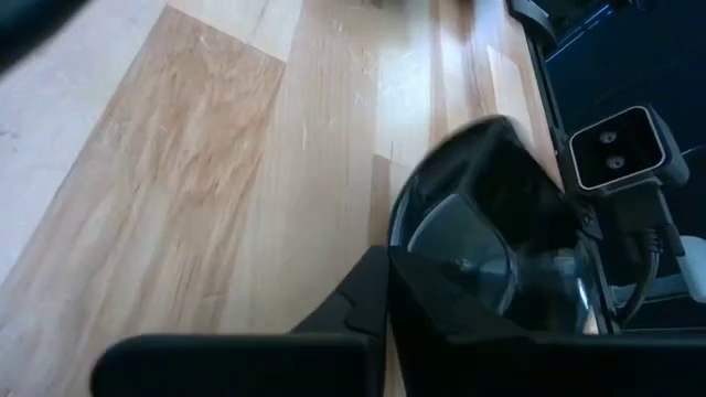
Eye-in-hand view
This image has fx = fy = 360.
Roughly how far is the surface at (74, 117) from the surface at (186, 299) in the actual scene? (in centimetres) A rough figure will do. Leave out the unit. 6
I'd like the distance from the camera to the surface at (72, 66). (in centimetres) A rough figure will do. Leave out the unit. 10
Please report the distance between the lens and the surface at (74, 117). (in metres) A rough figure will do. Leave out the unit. 0.09
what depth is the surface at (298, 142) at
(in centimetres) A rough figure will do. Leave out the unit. 13
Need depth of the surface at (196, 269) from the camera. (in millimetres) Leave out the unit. 94
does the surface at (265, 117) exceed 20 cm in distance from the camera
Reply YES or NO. NO
